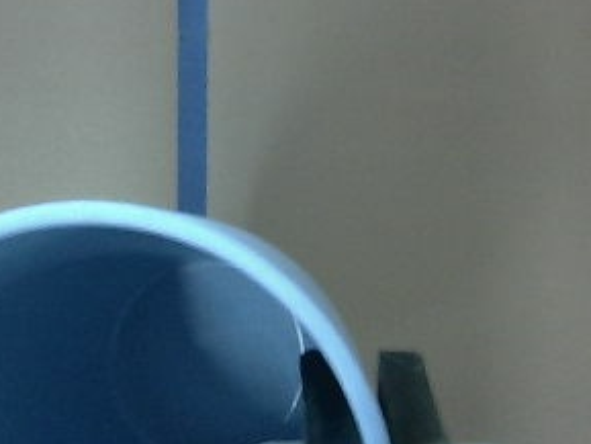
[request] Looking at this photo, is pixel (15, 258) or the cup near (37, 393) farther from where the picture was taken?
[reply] The cup near (37, 393) is more distant.
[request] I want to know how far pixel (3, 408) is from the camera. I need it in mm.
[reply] Depth: 203 millimeters.
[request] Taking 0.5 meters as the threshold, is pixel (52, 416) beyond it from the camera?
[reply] no
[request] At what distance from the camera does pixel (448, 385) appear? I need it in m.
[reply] The camera is 0.318 meters from pixel (448, 385).
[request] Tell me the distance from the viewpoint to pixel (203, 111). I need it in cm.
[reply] Roughly 31.0 centimeters.
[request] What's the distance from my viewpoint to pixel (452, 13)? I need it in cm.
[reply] The depth is 30.3 centimeters.
